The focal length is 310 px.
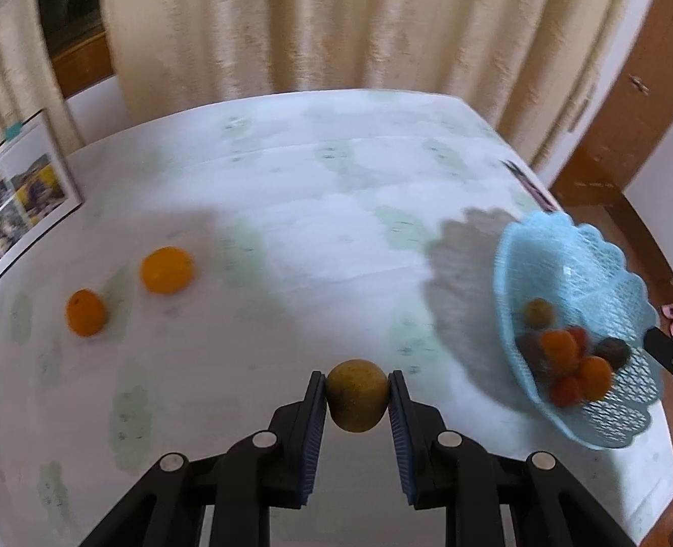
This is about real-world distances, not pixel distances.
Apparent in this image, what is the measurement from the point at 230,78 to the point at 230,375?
1.681 ft

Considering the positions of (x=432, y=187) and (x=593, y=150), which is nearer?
(x=432, y=187)

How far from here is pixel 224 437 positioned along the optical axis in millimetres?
176

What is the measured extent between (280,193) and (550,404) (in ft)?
0.988

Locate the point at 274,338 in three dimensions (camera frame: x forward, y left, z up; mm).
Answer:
(216, 45, -46)

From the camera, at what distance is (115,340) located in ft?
0.671

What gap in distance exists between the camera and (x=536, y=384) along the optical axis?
0.576 feet

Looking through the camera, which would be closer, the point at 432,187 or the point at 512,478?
the point at 512,478

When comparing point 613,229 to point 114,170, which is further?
point 613,229

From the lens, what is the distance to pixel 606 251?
0.745ft

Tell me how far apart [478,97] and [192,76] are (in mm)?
697

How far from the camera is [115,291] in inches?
8.98

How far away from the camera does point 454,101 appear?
0.450 meters

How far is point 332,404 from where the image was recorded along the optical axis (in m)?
0.110

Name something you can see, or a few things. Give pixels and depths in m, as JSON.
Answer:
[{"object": "round yellow-brown fruit", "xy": [357, 395], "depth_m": 0.106}]

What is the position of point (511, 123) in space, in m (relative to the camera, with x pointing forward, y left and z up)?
(0.734, -0.502, 0.457)

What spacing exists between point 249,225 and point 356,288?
0.373ft

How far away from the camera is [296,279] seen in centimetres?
24.4
